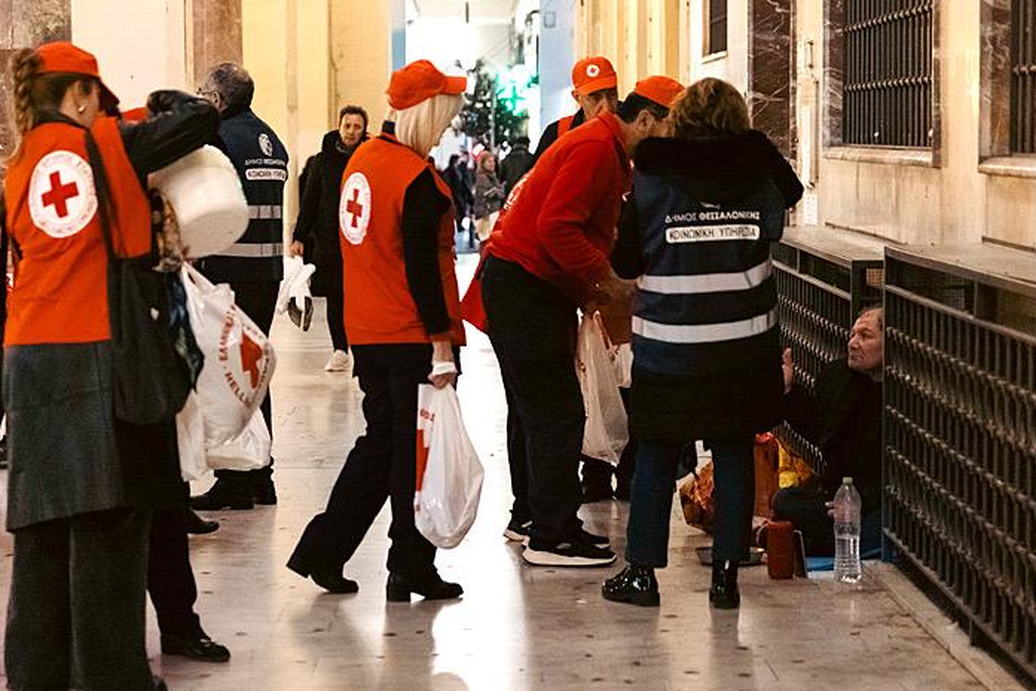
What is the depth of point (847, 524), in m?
14.173
